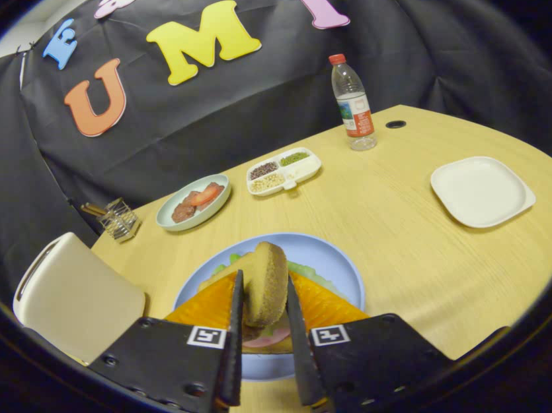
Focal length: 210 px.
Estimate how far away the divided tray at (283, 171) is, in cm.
46.1
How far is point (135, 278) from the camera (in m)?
0.304
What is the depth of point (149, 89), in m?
0.612
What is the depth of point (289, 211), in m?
0.343
